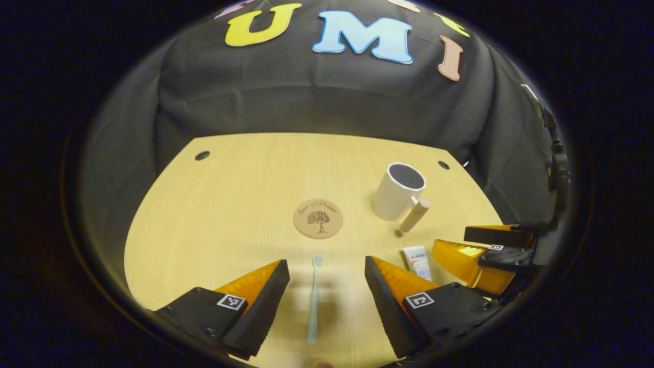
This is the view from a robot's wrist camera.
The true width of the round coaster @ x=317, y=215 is 9 centimeters.
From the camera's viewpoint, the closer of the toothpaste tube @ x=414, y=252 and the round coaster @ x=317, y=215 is the toothpaste tube.
